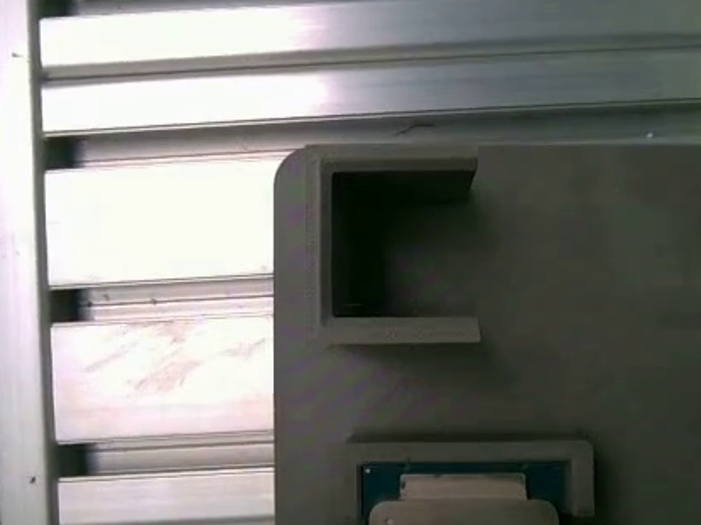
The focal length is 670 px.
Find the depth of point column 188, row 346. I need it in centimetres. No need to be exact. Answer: Roughly 18 centimetres
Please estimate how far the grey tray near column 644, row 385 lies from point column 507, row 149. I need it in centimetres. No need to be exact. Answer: Roughly 7 centimetres
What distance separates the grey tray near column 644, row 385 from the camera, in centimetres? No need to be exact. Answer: Roughly 16 centimetres
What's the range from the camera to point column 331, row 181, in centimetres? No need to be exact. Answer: Roughly 13 centimetres
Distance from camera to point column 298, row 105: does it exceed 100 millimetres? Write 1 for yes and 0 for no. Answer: 1
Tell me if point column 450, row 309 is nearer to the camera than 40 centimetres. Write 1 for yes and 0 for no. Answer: 1
